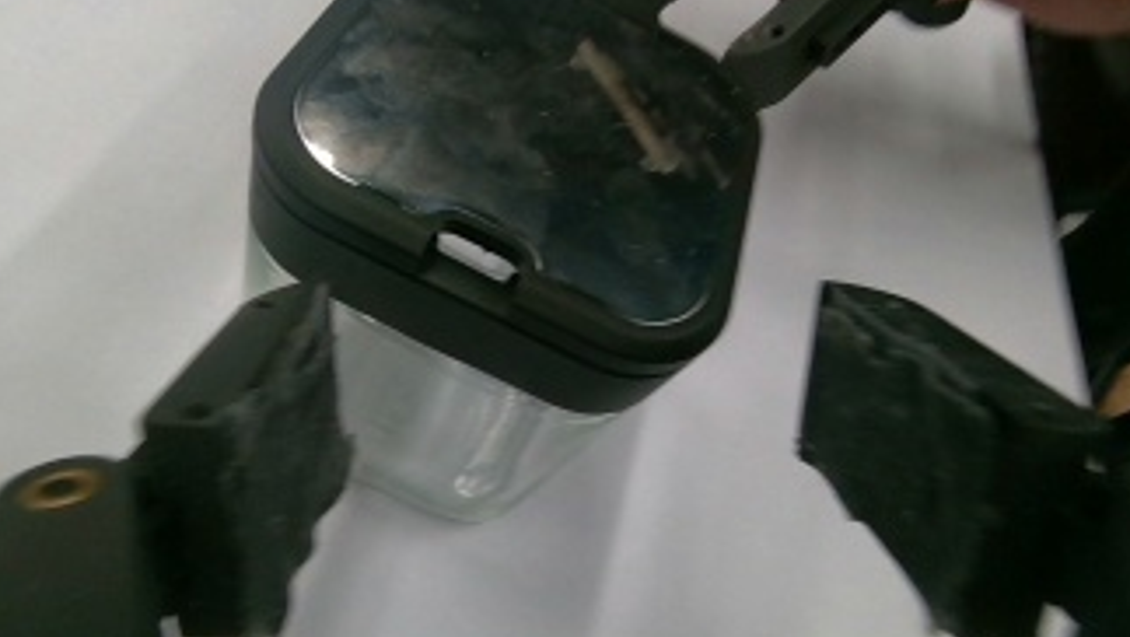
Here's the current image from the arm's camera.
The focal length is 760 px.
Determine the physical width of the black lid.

About 7.2 centimeters

